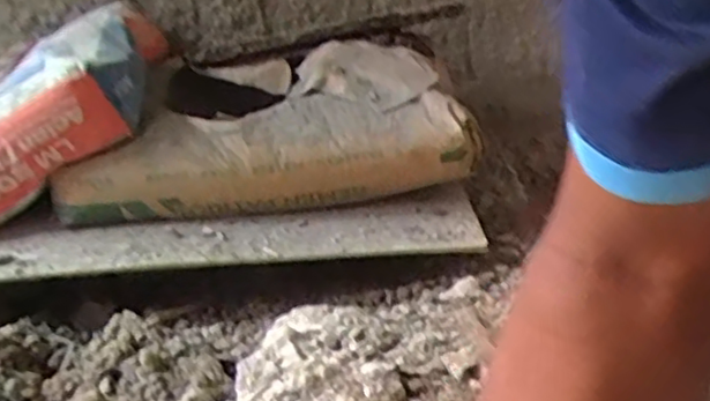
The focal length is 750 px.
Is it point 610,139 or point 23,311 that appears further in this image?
point 23,311

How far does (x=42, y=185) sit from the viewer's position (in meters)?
0.93

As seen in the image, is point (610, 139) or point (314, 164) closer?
point (610, 139)

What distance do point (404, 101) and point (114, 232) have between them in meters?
0.40

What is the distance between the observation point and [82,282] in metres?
0.88

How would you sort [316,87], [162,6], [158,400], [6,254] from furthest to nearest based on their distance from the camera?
[162,6]
[316,87]
[6,254]
[158,400]

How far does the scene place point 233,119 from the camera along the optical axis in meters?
0.95

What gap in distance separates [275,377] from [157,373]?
0.451 ft

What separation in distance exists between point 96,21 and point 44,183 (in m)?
0.26

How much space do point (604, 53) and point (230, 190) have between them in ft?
2.40

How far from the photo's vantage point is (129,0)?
113.9 cm

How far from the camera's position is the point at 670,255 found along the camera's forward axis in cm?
29.5

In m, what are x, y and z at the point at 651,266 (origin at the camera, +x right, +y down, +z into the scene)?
(0.119, 0.026, 0.300)

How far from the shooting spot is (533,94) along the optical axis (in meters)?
1.30

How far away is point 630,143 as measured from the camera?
25.1 cm

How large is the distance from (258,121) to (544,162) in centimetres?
57.6

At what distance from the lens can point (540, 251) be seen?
0.33m

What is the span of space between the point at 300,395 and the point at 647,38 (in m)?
0.49

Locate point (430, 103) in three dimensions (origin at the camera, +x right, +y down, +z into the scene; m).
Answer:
(0.097, -0.126, 0.968)

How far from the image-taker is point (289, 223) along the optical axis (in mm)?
942

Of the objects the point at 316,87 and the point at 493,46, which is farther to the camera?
the point at 493,46

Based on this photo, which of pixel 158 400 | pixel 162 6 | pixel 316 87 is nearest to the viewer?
pixel 158 400

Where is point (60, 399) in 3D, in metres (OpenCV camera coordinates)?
(-0.297, 0.200, 0.752)
